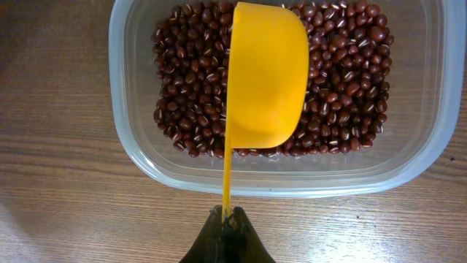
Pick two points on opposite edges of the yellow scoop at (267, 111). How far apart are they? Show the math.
Physical size ≈ 3.1 cm
Endpoints: (227, 109), (300, 114)
Apparent size = sqrt((300 - 227)^2 + (114 - 109)^2) = 73 px
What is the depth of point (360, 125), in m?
0.141
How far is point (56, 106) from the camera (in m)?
0.208
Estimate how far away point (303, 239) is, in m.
0.191
